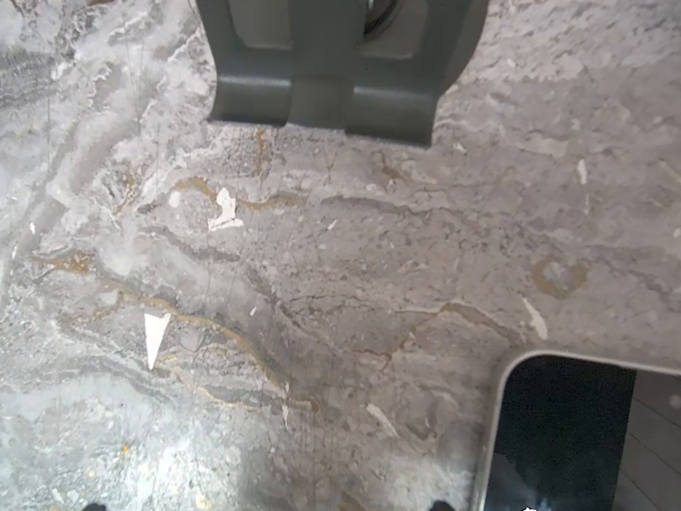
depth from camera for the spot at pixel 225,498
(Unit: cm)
roughly 14.1 cm
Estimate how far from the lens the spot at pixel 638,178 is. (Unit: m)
roughly 0.140 m
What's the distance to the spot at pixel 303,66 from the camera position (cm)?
roughly 10.8 cm
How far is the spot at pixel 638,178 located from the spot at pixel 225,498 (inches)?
roughly 6.3 in
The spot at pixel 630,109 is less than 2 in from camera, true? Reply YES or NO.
NO
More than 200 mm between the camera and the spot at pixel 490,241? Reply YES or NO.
NO
